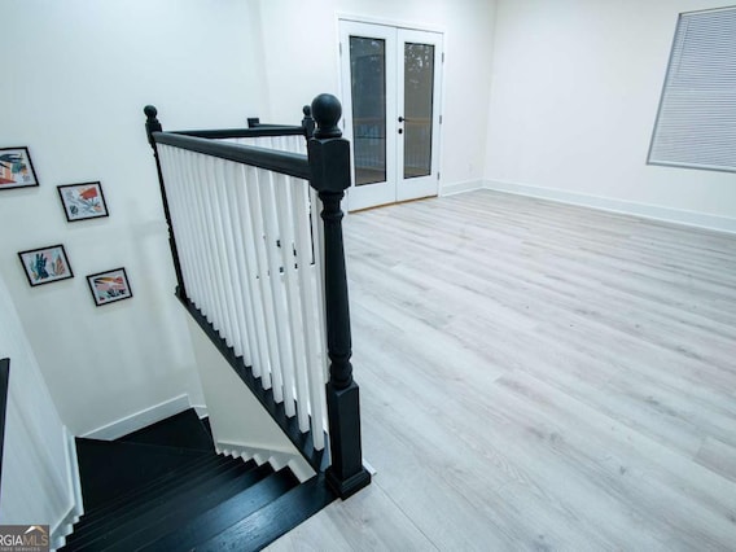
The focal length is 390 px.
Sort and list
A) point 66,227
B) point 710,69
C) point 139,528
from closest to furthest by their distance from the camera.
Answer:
point 139,528
point 66,227
point 710,69

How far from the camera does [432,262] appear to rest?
3330 mm

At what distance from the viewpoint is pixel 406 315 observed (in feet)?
8.23

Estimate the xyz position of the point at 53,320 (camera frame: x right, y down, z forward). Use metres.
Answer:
(-2.11, 0.30, 2.74)

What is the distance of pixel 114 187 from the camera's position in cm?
273

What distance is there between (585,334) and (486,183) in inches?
169

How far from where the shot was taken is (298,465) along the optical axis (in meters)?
1.54

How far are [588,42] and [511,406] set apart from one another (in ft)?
15.4

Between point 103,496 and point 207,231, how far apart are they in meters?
2.23

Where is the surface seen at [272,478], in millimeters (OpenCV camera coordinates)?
(-375, 802, 1577)

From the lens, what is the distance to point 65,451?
8.77 feet

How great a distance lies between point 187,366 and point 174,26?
254 centimetres

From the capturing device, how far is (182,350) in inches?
131

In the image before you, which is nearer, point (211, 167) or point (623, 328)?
point (211, 167)

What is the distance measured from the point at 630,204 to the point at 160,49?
4884mm

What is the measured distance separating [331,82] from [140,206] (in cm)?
235

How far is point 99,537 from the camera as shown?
1.75 meters

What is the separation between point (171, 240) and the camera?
2.50 metres

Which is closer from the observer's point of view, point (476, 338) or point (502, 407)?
point (502, 407)

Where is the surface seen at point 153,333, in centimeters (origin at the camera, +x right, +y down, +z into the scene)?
(-168, 45, 317)

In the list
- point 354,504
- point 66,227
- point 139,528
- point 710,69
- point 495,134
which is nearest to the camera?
point 354,504

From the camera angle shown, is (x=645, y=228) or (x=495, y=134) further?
(x=495, y=134)

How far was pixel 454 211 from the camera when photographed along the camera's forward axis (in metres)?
4.86
